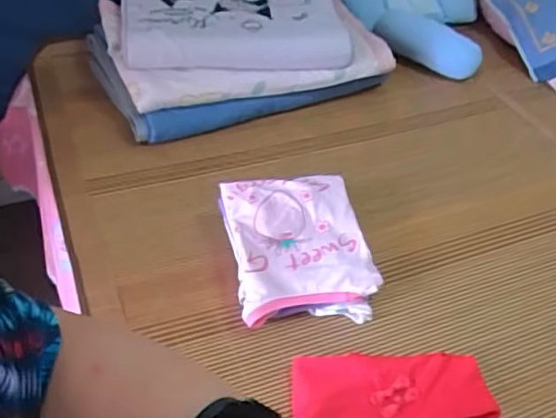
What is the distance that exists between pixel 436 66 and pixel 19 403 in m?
1.178

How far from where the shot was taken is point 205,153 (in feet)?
3.541

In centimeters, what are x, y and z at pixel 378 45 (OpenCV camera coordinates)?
(20.3, -32.9, 123.2)

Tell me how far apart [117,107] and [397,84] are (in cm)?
56.4

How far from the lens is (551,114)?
3.928 feet

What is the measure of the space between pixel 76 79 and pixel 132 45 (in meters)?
0.188

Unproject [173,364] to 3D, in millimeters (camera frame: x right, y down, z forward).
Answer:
(-48, 71, 274)

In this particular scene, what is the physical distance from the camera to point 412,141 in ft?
3.778

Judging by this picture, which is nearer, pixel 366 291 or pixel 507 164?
pixel 366 291

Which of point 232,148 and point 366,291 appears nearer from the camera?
point 366,291

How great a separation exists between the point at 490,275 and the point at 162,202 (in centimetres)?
52.3

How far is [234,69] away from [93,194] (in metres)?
0.341

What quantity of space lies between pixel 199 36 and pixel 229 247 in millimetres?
440

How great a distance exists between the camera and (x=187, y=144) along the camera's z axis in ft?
3.588

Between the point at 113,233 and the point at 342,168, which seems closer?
the point at 113,233

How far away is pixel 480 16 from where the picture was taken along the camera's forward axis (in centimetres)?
149.9

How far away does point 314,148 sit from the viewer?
44.03 inches

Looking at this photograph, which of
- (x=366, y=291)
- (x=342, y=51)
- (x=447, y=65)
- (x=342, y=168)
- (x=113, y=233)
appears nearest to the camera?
(x=366, y=291)

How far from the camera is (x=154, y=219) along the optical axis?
37.96 inches

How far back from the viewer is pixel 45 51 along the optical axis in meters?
1.311

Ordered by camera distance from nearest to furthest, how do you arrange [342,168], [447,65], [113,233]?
[113,233] → [342,168] → [447,65]

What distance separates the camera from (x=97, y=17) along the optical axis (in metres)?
1.245

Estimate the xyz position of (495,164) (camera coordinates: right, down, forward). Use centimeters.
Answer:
(38.6, -7.8, 107.0)
